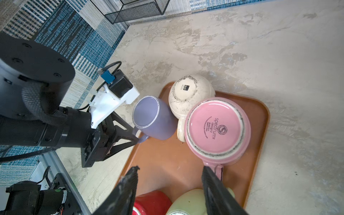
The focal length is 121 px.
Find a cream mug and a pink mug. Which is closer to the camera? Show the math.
Cream mug: pixel (190, 89), depth ≈ 23.3 cm
Pink mug: pixel (215, 126), depth ≈ 16.4 cm
Compare the depths: 16.4 < 23.3
Closer to the camera: pink mug
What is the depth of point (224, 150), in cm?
14.6
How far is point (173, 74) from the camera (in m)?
0.395
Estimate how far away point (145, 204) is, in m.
0.208
